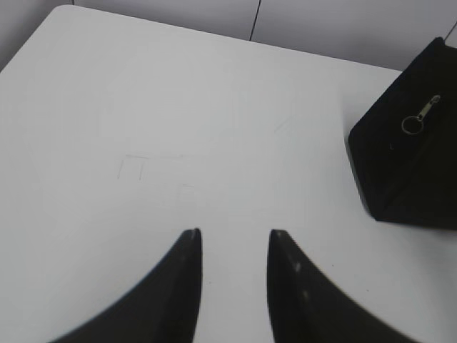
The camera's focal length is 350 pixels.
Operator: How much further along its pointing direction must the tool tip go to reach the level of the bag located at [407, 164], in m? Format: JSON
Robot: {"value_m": 0.227}
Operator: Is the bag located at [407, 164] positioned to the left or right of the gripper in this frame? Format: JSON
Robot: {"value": "right"}
